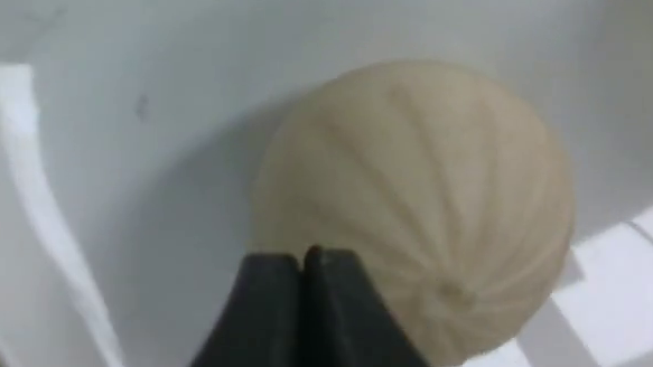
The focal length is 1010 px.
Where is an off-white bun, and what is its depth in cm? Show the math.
Location: (413, 176)
Edges: (295, 107), (553, 285)
Size in pixels = √((553 - 295)² + (285 - 107)²) = 313 px
Physical size ≈ 4.9 cm
Distance = focal length · physical size / size in pixels = 1010 · 4.9 / 313 = 15.8 cm
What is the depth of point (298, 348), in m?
0.097
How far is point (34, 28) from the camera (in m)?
0.170
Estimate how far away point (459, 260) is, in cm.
14.8
